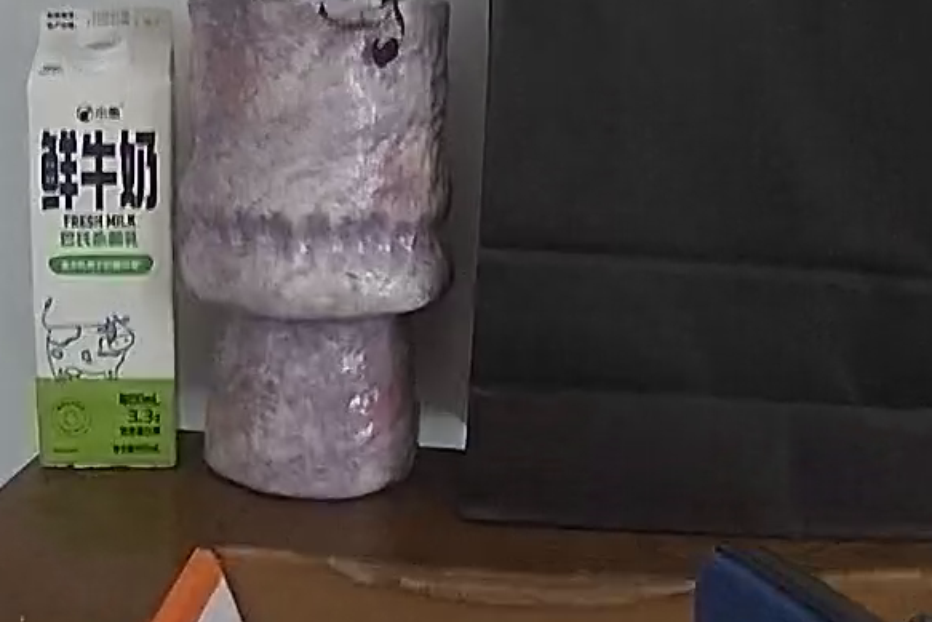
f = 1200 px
is the milk carton located at (x=101, y=128) narrow enough for a gripper opening of 100 millimeters?
1. Yes 2. No
1
Which is it in the photo: is the black paper bag located at (x=758, y=55) to the left or to the right of the milk carton located at (x=101, y=128)?
1. left 2. right
2
